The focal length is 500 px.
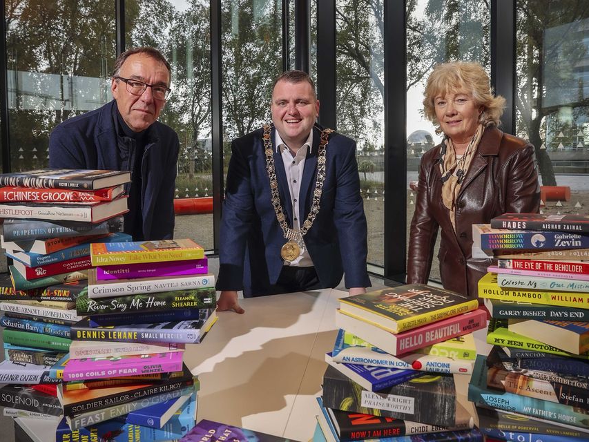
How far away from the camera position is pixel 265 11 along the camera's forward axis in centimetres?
595

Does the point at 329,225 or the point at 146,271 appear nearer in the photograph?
the point at 146,271

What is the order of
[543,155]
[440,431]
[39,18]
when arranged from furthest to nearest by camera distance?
1. [39,18]
2. [543,155]
3. [440,431]

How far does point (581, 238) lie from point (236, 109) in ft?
17.0

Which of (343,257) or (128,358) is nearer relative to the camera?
(128,358)

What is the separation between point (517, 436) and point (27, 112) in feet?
19.1

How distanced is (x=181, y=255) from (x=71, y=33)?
5.34 meters

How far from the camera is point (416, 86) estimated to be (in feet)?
14.3

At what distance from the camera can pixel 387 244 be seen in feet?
15.0

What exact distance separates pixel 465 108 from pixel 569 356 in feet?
4.10

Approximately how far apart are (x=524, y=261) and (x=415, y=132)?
11.4ft

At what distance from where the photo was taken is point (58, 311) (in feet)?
3.79

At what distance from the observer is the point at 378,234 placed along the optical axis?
5.02m

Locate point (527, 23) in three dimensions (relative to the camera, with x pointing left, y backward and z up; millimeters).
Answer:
(-1529, -3221, 1300)

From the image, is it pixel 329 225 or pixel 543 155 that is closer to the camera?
pixel 329 225

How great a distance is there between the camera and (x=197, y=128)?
5932 mm

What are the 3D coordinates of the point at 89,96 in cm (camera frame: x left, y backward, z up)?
(231, -567, 141)

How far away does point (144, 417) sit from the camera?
3.45 feet

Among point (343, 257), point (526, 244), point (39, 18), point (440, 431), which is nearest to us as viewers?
point (440, 431)

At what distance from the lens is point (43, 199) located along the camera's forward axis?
1213mm

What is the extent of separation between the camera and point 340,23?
17.3ft

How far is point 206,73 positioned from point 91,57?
1.26m

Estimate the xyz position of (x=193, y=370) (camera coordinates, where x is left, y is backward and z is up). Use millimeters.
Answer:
(281, -1393, -417)
